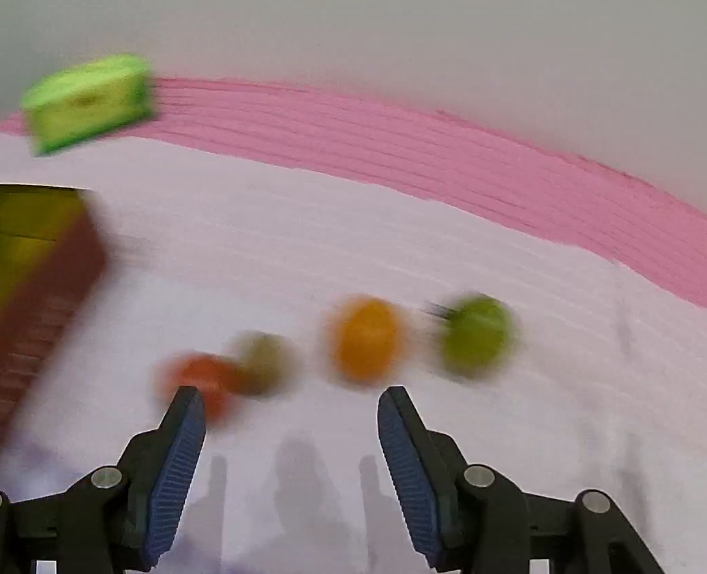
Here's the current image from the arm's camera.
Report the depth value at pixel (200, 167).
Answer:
roughly 0.300 m
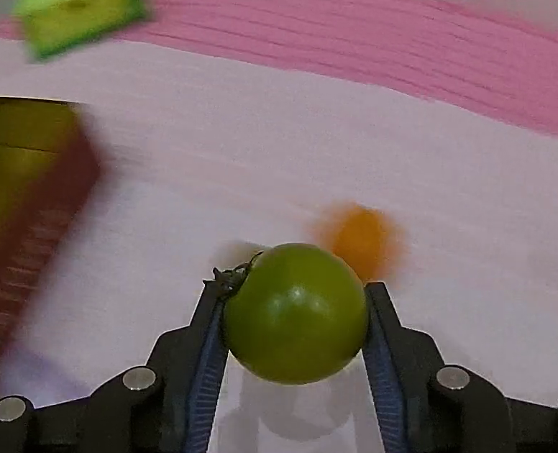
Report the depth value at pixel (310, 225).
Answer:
roughly 0.218 m
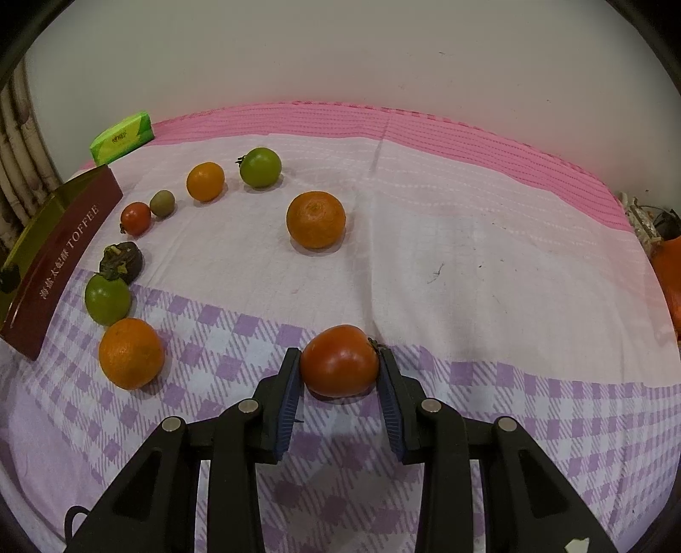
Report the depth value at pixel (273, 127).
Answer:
roughly 0.299 m
